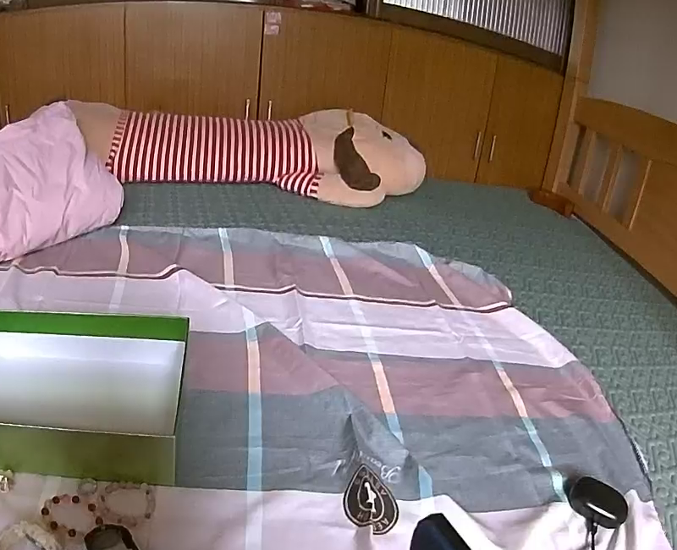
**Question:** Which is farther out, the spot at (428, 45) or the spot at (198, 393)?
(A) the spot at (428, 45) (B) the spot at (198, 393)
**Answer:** (A)

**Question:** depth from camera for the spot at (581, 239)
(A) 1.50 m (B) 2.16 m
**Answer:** (A)

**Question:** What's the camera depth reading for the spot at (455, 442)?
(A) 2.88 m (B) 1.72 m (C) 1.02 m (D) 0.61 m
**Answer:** (D)

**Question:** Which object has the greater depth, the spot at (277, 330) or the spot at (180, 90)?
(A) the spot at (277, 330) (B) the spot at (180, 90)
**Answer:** (B)

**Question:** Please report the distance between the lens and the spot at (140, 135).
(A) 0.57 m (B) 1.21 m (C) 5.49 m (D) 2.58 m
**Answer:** (B)

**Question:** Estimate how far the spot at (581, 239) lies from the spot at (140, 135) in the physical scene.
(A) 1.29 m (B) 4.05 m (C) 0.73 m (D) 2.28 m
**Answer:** (A)

